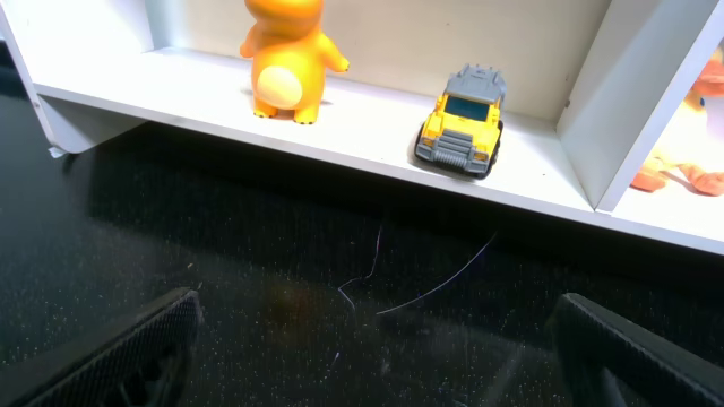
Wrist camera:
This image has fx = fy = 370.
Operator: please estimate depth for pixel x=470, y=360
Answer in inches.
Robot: approx. 10.2 inches
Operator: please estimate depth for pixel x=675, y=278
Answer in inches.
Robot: approx. 13.8 inches
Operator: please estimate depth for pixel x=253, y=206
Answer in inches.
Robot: approx. 15.0 inches
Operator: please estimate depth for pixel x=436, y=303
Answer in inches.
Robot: approx. 11.8 inches
